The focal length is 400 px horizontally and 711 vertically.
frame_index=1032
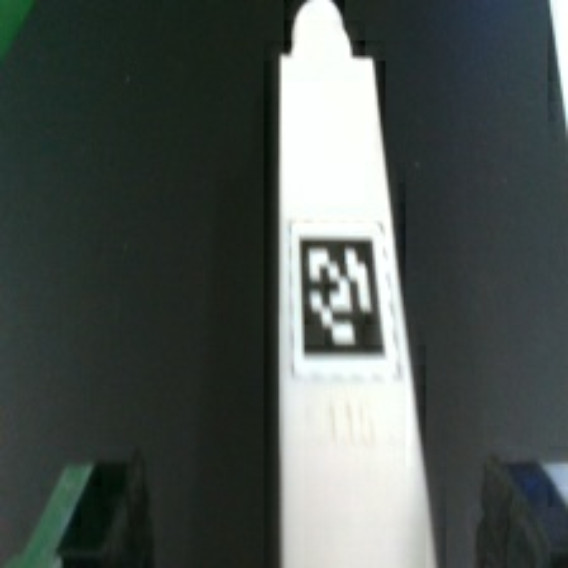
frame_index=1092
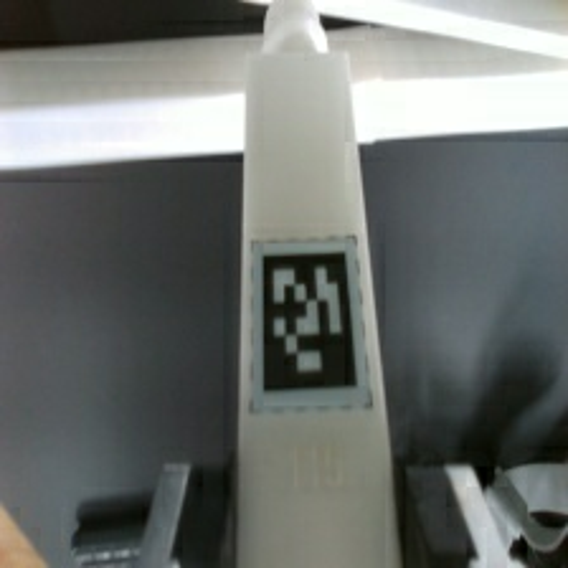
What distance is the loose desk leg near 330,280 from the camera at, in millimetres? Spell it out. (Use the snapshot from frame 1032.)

One hundred millimetres.

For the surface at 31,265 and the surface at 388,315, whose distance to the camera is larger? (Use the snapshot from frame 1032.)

The surface at 31,265.

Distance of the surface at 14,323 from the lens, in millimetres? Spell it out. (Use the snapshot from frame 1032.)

One hundred twenty-eight millimetres.

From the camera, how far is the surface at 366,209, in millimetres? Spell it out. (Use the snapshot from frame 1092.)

Two hundred eighty-four millimetres.

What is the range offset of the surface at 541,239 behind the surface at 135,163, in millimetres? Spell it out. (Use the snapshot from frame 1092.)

Fifty-eight millimetres.

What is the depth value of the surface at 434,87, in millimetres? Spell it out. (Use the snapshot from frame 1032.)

One hundred seventy-three millimetres.

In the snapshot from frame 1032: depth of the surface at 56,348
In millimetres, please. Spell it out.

One hundred twenty-six millimetres.

